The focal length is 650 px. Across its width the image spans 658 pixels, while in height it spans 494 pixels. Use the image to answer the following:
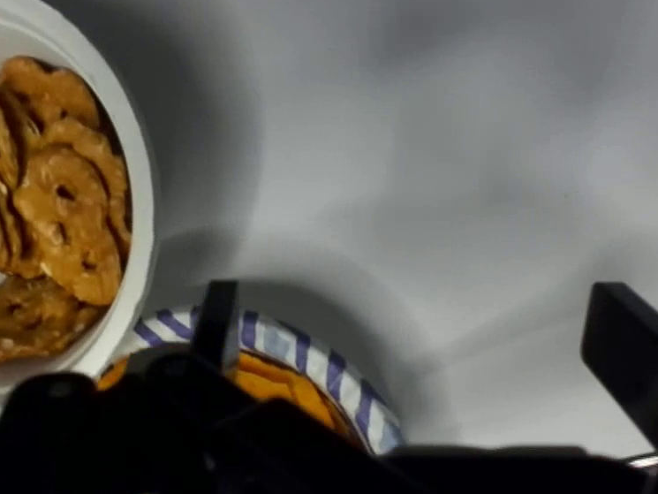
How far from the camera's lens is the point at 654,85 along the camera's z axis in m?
0.230

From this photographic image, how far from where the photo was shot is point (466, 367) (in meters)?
0.251

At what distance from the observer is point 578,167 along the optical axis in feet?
0.776

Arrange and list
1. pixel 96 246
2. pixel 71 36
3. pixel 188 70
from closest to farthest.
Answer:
pixel 71 36 < pixel 96 246 < pixel 188 70

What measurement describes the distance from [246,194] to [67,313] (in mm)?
82

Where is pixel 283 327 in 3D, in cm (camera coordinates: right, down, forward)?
(-1.6, 2.8, 22.2)

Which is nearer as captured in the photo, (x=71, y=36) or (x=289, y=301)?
(x=71, y=36)

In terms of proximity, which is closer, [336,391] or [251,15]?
[336,391]

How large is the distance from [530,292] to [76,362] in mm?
163

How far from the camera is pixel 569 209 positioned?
0.783ft

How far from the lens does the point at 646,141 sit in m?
0.232

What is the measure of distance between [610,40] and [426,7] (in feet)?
0.211

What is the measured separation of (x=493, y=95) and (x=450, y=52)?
2.2 cm

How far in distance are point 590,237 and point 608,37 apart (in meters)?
0.070

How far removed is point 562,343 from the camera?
9.63 inches

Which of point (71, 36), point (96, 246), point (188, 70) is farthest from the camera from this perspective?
point (188, 70)

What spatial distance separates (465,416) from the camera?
0.253 m

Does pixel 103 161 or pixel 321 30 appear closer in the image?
pixel 103 161

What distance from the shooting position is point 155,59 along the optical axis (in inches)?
10.10

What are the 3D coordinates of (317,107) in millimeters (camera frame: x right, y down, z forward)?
(-5, -54, 248)

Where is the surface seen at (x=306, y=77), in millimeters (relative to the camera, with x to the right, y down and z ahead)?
(-9, -65, 248)

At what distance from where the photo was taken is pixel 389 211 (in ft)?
0.816

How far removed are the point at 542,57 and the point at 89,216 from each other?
171 millimetres
